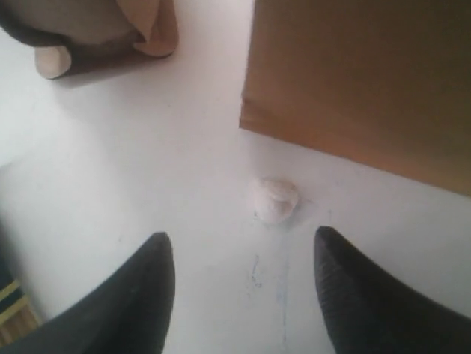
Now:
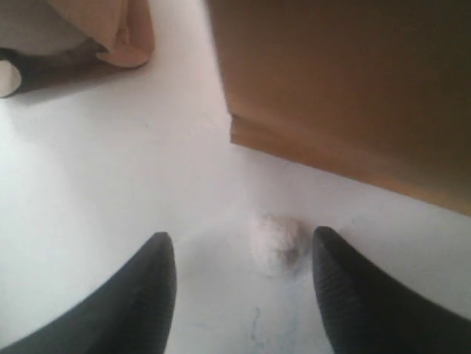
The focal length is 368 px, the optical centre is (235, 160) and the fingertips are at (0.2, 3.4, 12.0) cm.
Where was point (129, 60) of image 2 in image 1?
[159, 50]
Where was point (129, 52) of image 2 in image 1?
[159, 43]
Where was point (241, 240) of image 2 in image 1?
[243, 196]
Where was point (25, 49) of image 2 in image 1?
[80, 37]
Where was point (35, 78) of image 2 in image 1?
[80, 63]
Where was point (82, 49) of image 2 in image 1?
[122, 39]
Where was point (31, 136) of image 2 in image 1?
[74, 112]
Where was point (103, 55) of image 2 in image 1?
[139, 45]
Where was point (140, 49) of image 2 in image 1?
[168, 40]
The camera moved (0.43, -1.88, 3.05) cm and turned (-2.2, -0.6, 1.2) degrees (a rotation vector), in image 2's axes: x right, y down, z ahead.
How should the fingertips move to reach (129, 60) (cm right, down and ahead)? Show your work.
Match in image 1: (159, 50)
Lens distortion: small
With the camera's turn undone = (159, 50) rotated by (2.2, 0.6, -1.2) degrees = (160, 36)
Disparity in x = 160 - 129 = 31 px
Pixels from centre = 160 - 235 = -75 px
Depth = (focal length * move right - pixels from centre * move ahead) / disparity = (368 * 0.43 - (-75) * 3.05) / 31 = (158.24 - (-228.75)) / 31 = 386.99 / 31 = 12.5 cm
Right of the camera = (x - centre x) * depth / focal length = (129 - 235) * 12.5 / 368 = -3.6 cm
Down from the camera = (y - centre y) * depth / focal length = (60 - 160) * 12.5 / 368 = -3.4 cm
Offset = (right, down, depth) - fingertips = (-3.6, -3.4, 12.5) - (0.2, 3.4, 12.0) = (-3.8, -6.8, 0.5) cm
Between the fingers? no
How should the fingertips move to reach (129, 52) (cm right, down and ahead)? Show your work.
Match in image 1: (159, 43)
Lens distortion: small
With the camera's turn undone = (159, 43) rotated by (2.2, 0.6, -1.2) degrees = (159, 29)
Disparity in x = 159 - 129 = 30 px
Pixels from centre = 159 - 235 = -76 px
Depth = (focal length * move right - pixels from centre * move ahead) / disparity = (368 * 0.43 - (-76) * 3.05) / 30 = (158.24 - (-231.8)) / 30 = 390.04 / 30 = 13.0 cm
Right of the camera = (x - centre x) * depth / focal length = (129 - 235) * 13.0 / 368 = -3.7 cm
Down from the camera = (y - centre y) * depth / focal length = (52 - 160) * 13.0 / 368 = -3.8 cm
Offset = (right, down, depth) - fingertips = (-3.7, -3.8, 13.0) - (0.2, 3.4, 12.0) = (-3.9, -7.2, 1.0) cm
Between the fingers? no
